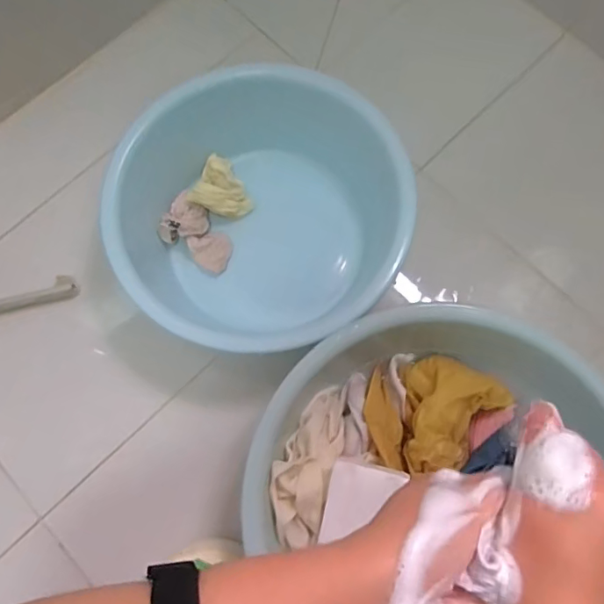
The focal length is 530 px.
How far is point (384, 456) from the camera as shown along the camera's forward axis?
1.620ft

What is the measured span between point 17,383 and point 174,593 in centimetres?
55.4

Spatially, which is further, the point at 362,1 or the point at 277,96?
the point at 362,1

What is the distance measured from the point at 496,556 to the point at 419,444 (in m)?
0.203

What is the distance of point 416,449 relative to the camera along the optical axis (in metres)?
0.472

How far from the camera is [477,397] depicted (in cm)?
48.9

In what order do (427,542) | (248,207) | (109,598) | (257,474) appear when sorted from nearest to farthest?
1. (109,598)
2. (427,542)
3. (257,474)
4. (248,207)

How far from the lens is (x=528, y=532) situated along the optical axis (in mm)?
265

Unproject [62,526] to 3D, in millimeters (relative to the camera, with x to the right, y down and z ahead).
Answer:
(-260, 243, 572)

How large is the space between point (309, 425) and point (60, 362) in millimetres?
395

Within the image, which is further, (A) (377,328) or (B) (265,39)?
(B) (265,39)

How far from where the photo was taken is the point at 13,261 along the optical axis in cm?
68.1

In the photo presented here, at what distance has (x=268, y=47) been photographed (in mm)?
748

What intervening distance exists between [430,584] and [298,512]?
23.5 centimetres

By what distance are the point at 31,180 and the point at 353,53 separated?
0.498 m

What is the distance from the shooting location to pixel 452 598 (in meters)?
0.273

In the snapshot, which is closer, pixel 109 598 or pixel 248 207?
pixel 109 598

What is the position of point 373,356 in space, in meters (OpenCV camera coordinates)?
(0.072, 0.055, 0.530)

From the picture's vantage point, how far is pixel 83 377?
0.725 meters

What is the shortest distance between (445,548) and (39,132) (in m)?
0.748

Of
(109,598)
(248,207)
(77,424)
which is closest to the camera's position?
(109,598)

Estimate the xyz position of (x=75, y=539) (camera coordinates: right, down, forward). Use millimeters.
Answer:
(-248, 259, 576)

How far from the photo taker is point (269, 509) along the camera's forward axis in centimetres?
46.5
